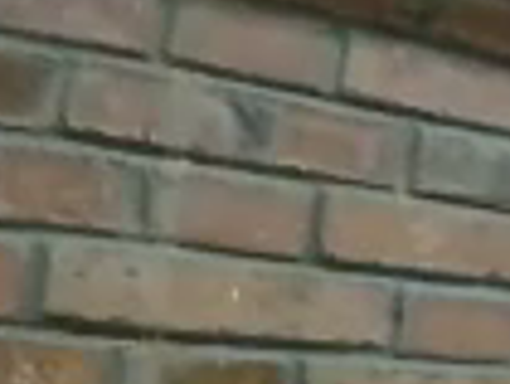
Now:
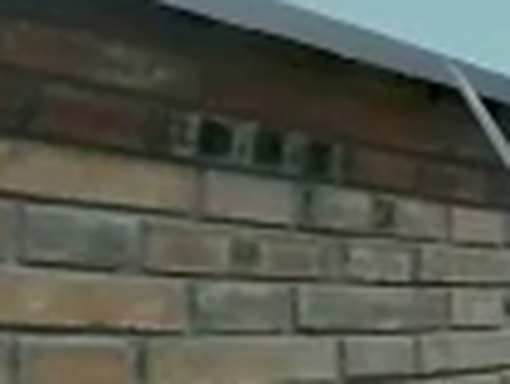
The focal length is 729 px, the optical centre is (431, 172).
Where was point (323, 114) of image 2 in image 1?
out of view
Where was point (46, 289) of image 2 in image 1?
[438, 228]
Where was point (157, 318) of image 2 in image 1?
out of view
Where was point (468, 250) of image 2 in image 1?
out of view
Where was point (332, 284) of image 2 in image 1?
out of view
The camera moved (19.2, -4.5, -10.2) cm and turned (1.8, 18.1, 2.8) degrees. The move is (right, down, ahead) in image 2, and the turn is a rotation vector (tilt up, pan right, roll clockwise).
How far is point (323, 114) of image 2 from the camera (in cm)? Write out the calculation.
Same point in image 1: out of view, so can't triangulate
Depth by eye: about 86.2 cm
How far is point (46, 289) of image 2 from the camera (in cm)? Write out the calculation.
Same point in image 1: (438, 228)
Lens distortion: too large to triangulate
Depth by eye: about 62.1 cm
